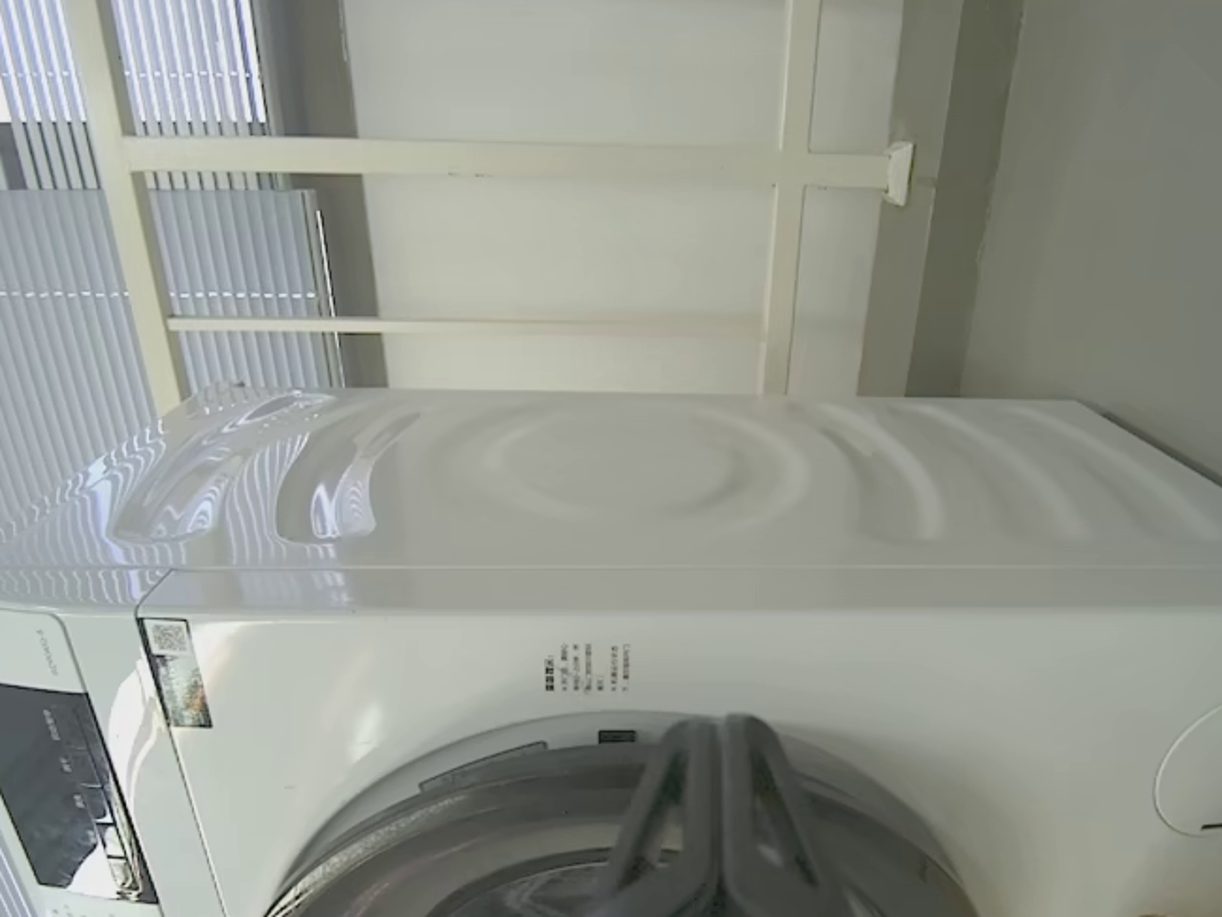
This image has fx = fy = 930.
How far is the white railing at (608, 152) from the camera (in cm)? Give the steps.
Real span ≈ 87.1 cm
Edge pixels: (98, 165), (908, 145)
Span in the image = √((908 - 98)² + (165 - 145)²) = 810 px
Depth = focal length · real span / span in the image = 930 · 87.1 / 810 = 100.0 cm
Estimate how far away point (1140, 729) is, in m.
0.516
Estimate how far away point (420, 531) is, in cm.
53.3
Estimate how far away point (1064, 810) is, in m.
0.542
